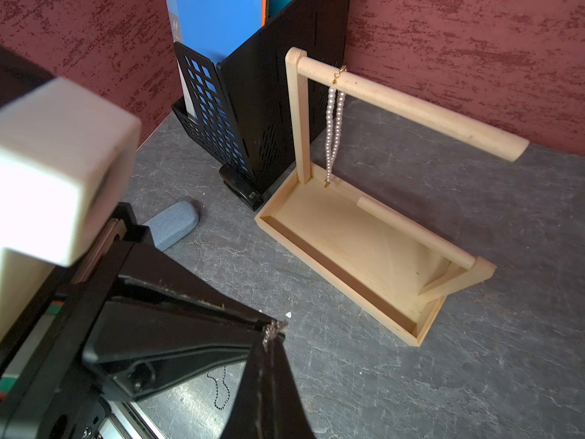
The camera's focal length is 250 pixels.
How far off is the surface at (296, 41) from whoever took this picture? Measure in meters. Answer in a sentence.
Answer:
The range from the camera to the surface at (296, 41) is 0.327m.
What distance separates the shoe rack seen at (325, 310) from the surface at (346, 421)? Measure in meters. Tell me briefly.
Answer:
I can't find the shoe rack in this picture.
Estimate the distance between the camera and the table seen at (489, 361). Measure in meters. Tell me briefly.
Answer:
The depth at the table seen at (489, 361) is 0.374m.
How far from the camera would you say the surface at (299, 96) is? Measure in meters. Answer in a sentence.
Answer:
The estimated depth of the surface at (299, 96) from the camera is 0.319m.
What's the distance between the surface at (483, 337) and the jewelry display stand seen at (357, 244)? Measure in meters. Answer in a sentence.
Answer:
The Euclidean distance from the surface at (483, 337) to the jewelry display stand seen at (357, 244) measures 0.205m.
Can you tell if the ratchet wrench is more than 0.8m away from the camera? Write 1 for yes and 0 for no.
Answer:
I can't see the ratchet wrench here.
Distance of the file rack from the lens? Measure in meters. Tell me briefly.
Answer:
The camera is separated from the file rack by 0.342m.
